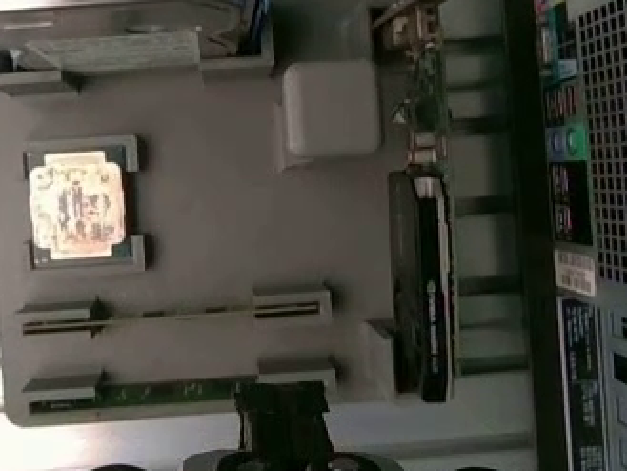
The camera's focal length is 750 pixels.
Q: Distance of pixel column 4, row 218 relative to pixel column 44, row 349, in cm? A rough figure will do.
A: 7 cm
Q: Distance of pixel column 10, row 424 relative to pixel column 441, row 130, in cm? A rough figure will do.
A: 25 cm
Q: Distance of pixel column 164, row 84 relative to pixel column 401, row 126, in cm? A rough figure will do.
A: 11 cm
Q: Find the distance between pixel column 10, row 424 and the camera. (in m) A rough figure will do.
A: 0.36 m
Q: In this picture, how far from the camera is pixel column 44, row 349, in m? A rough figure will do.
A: 0.35 m
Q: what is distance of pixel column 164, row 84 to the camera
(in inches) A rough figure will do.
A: 14 in
